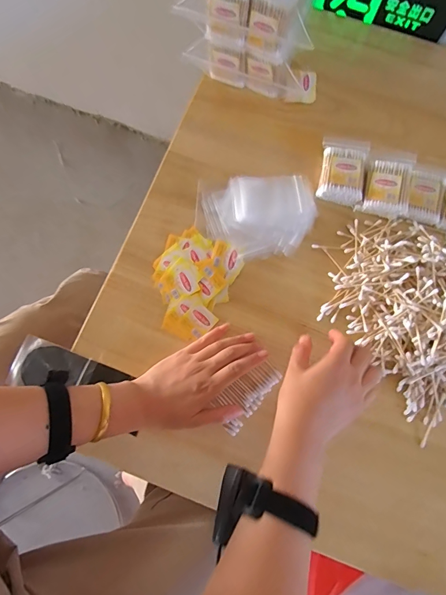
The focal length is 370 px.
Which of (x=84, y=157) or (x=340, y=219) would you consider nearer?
(x=340, y=219)

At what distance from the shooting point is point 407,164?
0.515m

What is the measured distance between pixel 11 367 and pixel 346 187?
50.3 cm

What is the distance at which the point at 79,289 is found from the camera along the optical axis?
693 millimetres

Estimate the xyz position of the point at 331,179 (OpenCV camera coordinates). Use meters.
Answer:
(0.149, -0.163, 0.511)

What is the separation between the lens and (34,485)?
865 millimetres

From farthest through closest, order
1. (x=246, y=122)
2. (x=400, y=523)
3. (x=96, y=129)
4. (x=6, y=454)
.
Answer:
(x=96, y=129) → (x=246, y=122) → (x=400, y=523) → (x=6, y=454)

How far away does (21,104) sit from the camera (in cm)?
115.4

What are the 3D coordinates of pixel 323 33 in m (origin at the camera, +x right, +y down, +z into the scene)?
(0.168, -0.438, 0.616)

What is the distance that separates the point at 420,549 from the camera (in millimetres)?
432

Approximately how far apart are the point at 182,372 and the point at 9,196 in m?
1.015

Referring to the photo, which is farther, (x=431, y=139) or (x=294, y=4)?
(x=431, y=139)

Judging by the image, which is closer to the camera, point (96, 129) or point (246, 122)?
point (246, 122)

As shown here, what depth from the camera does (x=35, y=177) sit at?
114.7 cm

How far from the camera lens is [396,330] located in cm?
46.2

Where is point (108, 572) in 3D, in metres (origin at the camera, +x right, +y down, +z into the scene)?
(-0.129, 0.308, 0.416)

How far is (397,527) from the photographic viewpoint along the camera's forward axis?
43.6 centimetres

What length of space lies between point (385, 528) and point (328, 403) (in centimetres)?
19.4

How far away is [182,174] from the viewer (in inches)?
21.66

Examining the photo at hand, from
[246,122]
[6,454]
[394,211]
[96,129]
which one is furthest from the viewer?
[96,129]

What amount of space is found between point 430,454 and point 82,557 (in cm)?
43.3

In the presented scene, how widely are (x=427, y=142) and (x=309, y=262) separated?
0.272 metres

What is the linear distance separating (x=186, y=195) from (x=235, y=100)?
173mm
